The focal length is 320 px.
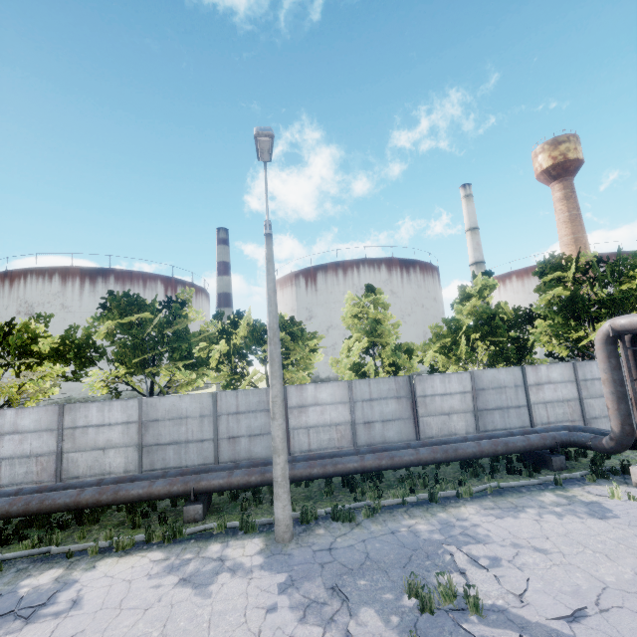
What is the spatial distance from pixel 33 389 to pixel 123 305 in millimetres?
11548

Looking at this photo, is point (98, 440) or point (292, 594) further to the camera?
point (98, 440)

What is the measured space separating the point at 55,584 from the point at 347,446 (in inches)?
386

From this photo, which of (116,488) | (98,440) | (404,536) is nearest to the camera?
(404,536)

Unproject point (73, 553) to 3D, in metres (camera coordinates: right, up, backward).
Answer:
(-6.45, -6.18, -8.37)

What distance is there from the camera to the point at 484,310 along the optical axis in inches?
922

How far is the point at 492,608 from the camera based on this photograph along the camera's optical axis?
568 cm

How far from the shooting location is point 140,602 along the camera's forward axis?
6496mm

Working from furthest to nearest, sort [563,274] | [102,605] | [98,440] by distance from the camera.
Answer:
1. [563,274]
2. [98,440]
3. [102,605]

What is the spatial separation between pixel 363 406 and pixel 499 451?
5.32 m

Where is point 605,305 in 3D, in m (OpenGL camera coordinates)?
(16.71, 0.78, -18.53)

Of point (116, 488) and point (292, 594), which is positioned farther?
point (116, 488)

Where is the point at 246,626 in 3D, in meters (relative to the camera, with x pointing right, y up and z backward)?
(-1.29, -5.50, -5.69)

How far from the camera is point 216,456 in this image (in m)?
12.9

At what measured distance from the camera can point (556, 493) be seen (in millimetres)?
10016

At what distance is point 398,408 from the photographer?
566 inches

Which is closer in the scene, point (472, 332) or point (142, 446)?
point (142, 446)

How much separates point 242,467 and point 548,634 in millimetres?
8819

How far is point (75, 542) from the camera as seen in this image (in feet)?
29.9

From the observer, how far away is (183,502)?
11492 millimetres

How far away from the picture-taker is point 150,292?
79.9m

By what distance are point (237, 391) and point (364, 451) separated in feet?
18.6

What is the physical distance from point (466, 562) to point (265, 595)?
4327mm
